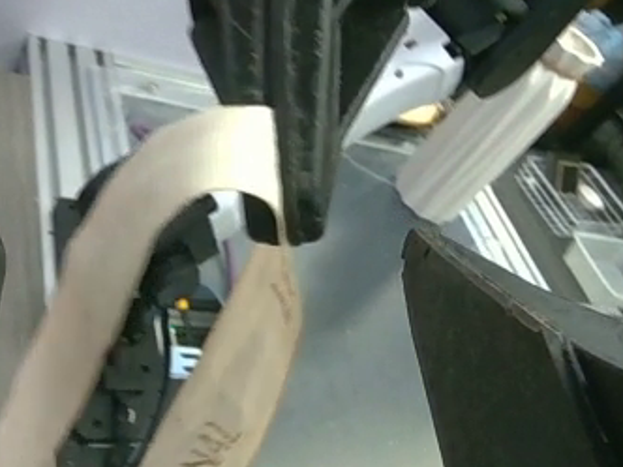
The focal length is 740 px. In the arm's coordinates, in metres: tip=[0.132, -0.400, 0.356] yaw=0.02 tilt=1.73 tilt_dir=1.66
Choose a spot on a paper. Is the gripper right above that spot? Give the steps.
Paper: at (218, 149)
Spot straight below the gripper: (201, 242)
Error right in the picture ≈ -0.012 m (measured parallel to the ground, though from here the point appears right of the landing spot)
Error up in the picture ≈ -0.016 m (measured parallel to the ground, though from here the point appears above the landing spot)
Picture right, in the arm's axes = (cos(yaw), sin(yaw)) = (cos(0.02), sin(0.02)) = (1.000, 0.020)
Picture up, in the arm's axes = (-sin(yaw), cos(yaw)) = (-0.020, 1.000)
Move = error right × picture right + error up × picture up = -0.012 × (1.000, 0.020) + (-0.016) × (-0.020, 1.000) = (-0.012, -0.016) m
Goal = tip + move = (0.132, -0.400) + (-0.012, -0.016) = (0.120, -0.416) m
Distance to move = √((-0.012)² + (-0.016)²) = 0.02000 m
Lined up (within 0.02 m)? 0.02000 ≥ 0.02, so no
